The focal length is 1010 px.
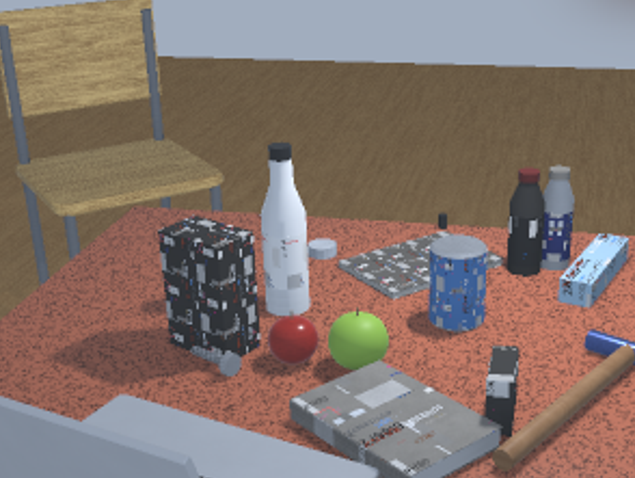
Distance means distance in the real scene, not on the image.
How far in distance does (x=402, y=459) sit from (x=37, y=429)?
0.384 meters

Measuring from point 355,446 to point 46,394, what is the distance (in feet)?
1.302

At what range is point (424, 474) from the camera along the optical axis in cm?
99.7

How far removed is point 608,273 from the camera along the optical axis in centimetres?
141.9

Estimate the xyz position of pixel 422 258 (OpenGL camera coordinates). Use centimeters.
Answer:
(15.8, -3.0, -151.6)

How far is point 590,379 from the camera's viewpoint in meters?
1.138

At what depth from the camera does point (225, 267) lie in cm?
121.2

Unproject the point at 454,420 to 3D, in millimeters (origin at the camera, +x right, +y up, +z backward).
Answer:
(147, -195, -1070)

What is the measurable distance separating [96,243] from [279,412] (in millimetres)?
620

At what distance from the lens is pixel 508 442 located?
1.027m

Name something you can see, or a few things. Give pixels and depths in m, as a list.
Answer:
- box [592, 271]: 1.388 m
- book [396, 427]: 1.062 m
- bottle [558, 219]: 1.454 m

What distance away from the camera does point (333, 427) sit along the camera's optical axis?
3.503ft

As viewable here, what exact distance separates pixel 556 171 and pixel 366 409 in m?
0.529

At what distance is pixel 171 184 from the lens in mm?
2536

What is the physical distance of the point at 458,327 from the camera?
4.292ft
